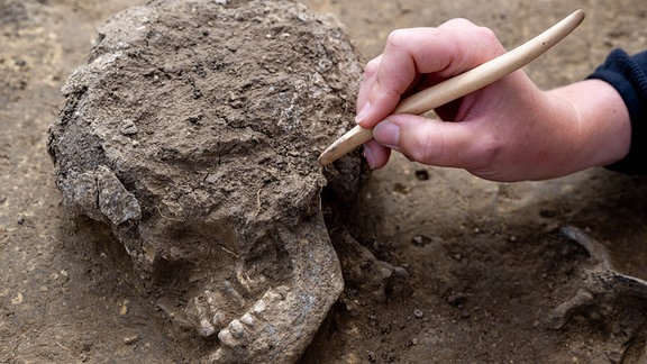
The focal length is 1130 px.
Prompt: Tell me how wide the wooden tool is. Tell me briefly.
Response: Probably around 0.012 m.

Prompt: Along whichever side is longest, how long is the wooden tool? Tell me briefly.
Response: Maybe 0.180 m.

Prompt: What's the range from the camera to the wooden tool? Tell me briefly.
Response: About 0.686 m from the camera.

